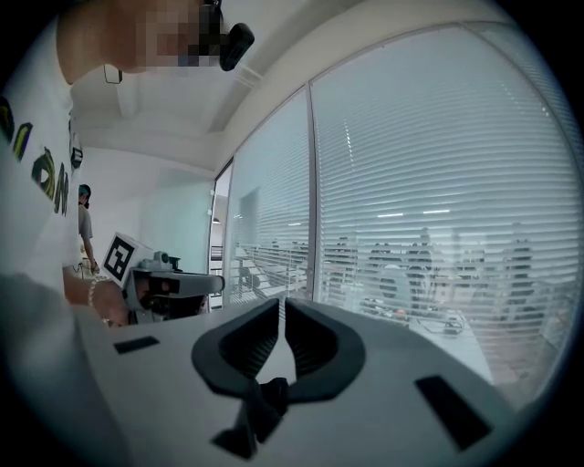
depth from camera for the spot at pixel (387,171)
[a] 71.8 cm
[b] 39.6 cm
b
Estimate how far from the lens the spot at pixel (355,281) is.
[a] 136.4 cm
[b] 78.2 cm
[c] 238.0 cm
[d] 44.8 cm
d
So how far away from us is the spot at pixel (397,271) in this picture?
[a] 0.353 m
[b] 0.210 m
a
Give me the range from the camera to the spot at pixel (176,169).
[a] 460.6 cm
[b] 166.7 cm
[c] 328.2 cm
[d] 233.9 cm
b
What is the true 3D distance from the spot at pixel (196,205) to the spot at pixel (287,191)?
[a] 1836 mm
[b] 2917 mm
a
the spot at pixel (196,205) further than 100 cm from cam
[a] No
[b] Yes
b
